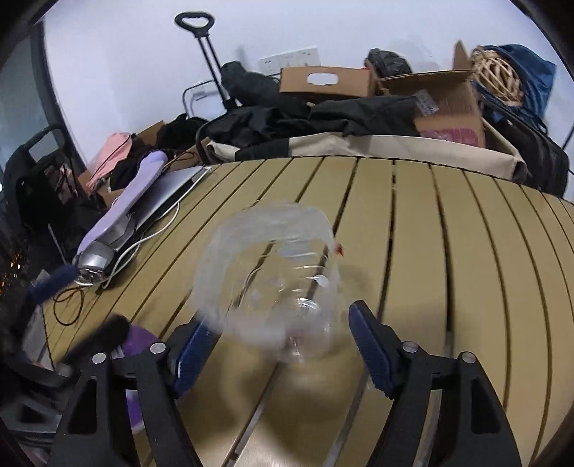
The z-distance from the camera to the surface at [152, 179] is 13.6 inches.
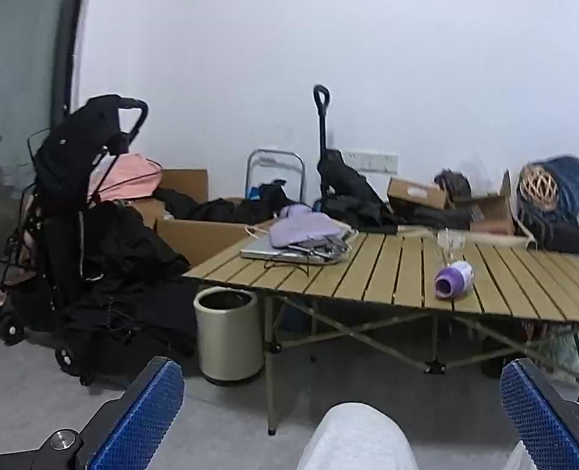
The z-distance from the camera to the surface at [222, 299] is 48.8 inches.
